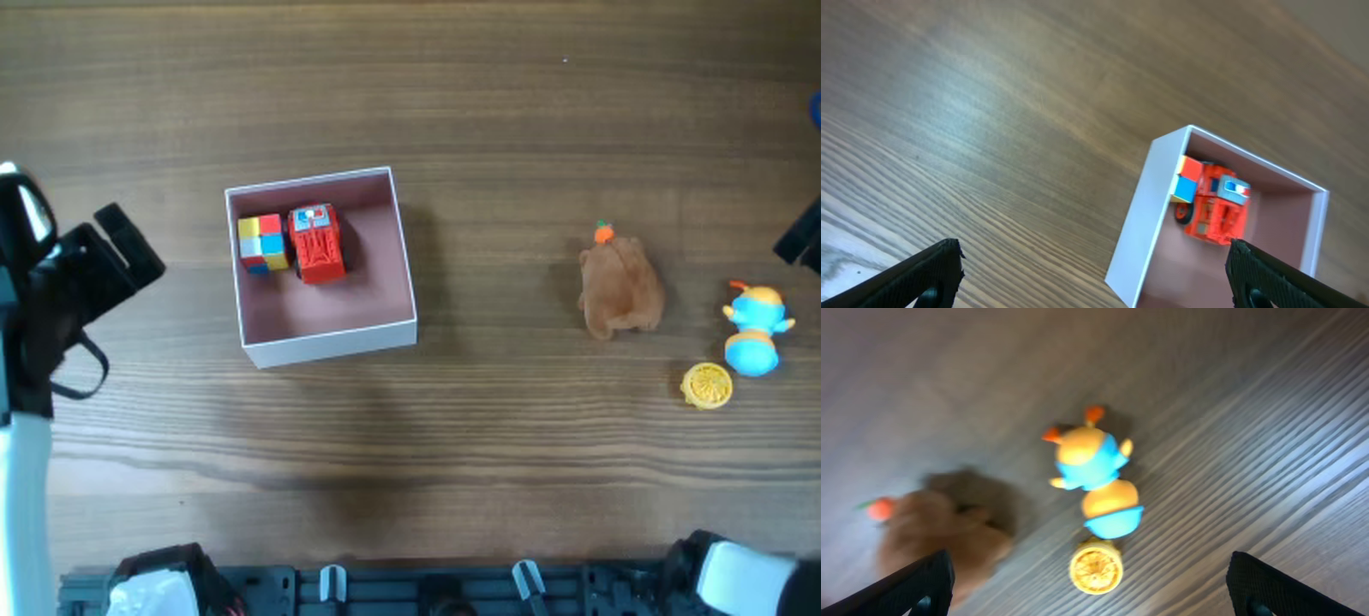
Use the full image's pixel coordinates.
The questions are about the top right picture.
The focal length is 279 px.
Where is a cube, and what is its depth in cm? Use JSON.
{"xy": [1189, 185], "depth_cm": 32.8}
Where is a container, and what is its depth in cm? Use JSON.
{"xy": [1142, 223], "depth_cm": 30.2}
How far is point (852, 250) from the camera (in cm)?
28.2
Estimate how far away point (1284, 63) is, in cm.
44.9
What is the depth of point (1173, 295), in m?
0.35
